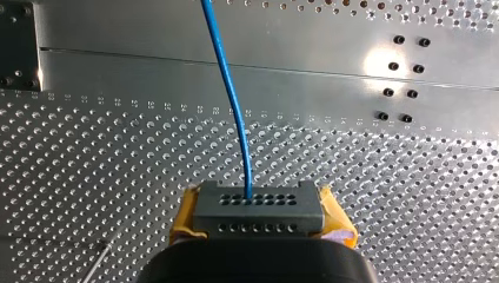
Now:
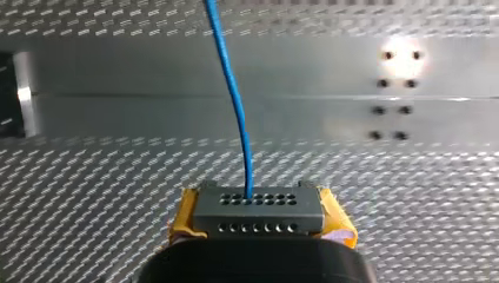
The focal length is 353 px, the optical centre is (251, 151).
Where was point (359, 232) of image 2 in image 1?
[359, 211]
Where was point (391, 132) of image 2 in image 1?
[396, 114]
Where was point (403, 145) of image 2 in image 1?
[407, 127]
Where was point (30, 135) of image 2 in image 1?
[42, 90]
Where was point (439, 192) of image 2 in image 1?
[438, 176]
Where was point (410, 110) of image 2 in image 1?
[415, 94]
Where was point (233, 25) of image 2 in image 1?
out of view
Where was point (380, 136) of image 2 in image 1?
[386, 117]
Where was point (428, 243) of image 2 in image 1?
[423, 226]
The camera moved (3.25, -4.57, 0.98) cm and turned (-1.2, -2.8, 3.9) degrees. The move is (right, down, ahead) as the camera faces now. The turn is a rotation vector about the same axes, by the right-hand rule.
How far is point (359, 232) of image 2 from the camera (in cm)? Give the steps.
Same point in image 1: (359, 211)
Lens distortion: small
Without the rotation = (359, 211) rotated by (1.2, 2.8, -3.9) degrees = (381, 196)
Parallax in y = 196 - 232 = -36 px
Pixels from centre = 196 - 151 = 45 px
Depth = (focal length * move down - pixels from centre * move ahead) / parallax = (353 * (-4.57) - 45 * 0.98) / (-36) = (-1613.21 - 44.1) / (-36) = -1657.31 / (-36) = 46.0 cm
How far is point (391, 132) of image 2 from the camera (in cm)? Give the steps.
Same point in image 1: (396, 114)
Lens distortion: small
Without the rotation = (396, 114) rotated by (1.2, 2.8, -3.9) degrees = (414, 95)
Parallax in y = 95 - 132 = -37 px
Pixels from centre = 95 - 151 = -56 px
Depth = (focal length * move down - pixels from centre * move ahead) / parallax = (353 * (-4.57) - (-56) * 0.98) / (-37) = (-1613.21 - (-54.88)) / (-37) = -1558.33 / (-37) = 42.1 cm
